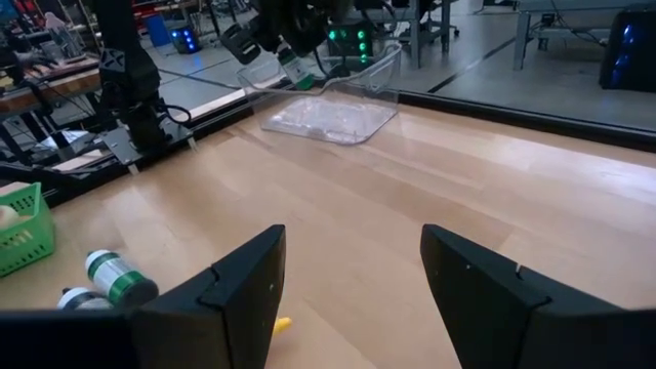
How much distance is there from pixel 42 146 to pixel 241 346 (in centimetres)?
330.8

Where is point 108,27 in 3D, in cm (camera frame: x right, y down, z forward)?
(-31.1, -22.0, 47.1)

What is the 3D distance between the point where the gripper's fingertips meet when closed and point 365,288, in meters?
0.190

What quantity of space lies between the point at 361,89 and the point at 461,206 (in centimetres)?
20.3

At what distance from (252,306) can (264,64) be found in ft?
1.931

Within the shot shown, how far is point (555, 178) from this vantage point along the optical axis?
35.6 centimetres

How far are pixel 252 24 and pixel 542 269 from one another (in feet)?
1.495

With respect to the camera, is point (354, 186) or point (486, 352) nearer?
point (486, 352)

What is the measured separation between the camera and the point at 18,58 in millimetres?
1443

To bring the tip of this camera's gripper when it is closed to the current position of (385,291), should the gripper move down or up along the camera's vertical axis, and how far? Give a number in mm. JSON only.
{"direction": "down", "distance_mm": 73}

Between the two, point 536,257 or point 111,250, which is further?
point 111,250

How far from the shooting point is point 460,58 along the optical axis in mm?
3289

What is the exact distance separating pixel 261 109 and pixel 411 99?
25.9 cm

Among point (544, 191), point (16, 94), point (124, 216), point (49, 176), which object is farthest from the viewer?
point (16, 94)

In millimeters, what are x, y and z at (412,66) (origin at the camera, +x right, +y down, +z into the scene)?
(868, -1166, 3356)

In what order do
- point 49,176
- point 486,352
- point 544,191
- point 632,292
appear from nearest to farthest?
1. point 486,352
2. point 632,292
3. point 544,191
4. point 49,176

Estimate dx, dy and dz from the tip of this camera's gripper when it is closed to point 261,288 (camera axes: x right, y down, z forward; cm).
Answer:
(-2.6, 0.7, -2.9)

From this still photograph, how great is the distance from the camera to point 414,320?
0.827ft

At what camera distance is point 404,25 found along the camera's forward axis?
3617mm

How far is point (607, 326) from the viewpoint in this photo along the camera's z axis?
4.4 cm

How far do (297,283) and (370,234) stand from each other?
8.7 cm

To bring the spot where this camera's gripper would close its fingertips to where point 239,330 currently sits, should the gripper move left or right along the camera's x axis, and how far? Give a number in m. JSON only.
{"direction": "left", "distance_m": 0.028}

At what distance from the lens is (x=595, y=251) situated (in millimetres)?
274

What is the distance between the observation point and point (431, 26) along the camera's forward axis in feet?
11.626

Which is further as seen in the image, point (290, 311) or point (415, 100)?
point (415, 100)

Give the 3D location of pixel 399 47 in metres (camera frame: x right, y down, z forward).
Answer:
(0.111, -0.204, 0.506)

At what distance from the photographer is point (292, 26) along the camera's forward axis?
1.453ft
